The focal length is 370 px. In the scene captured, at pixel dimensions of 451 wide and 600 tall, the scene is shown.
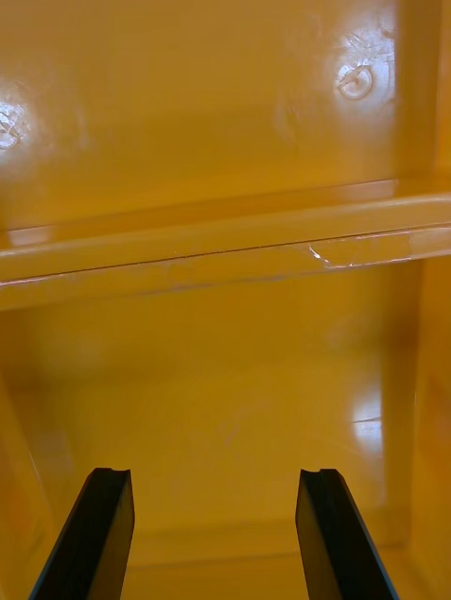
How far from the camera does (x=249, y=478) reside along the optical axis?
0.301 metres

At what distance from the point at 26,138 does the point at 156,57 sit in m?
0.090

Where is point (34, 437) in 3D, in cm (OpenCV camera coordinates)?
(-14.8, 10.7, 28.4)

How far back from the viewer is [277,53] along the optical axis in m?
0.208

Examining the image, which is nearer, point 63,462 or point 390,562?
point 63,462

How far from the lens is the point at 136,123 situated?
218 millimetres

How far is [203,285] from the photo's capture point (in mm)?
187

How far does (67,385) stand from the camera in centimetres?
27.1

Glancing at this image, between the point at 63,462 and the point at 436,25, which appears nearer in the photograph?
the point at 436,25

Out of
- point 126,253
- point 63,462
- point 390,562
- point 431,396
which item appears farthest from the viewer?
point 390,562

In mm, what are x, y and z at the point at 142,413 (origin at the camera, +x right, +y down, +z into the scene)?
(-63, 86, 280)

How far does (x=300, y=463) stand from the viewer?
11.75 inches

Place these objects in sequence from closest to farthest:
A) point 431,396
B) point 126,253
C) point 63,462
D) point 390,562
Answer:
point 126,253 → point 431,396 → point 63,462 → point 390,562

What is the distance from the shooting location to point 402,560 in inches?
12.37

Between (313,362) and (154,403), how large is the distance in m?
0.121

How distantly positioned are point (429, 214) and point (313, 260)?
0.188 ft

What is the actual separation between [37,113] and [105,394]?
0.190 metres

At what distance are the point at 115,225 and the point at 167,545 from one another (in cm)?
28.2

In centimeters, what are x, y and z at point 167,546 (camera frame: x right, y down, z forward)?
(-5.0, 21.6, 32.2)

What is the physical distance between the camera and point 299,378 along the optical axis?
274 mm

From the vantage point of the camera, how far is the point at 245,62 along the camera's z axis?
20.9 cm

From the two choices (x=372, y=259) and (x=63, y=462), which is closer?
(x=372, y=259)

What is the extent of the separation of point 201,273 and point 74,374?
14.6 centimetres
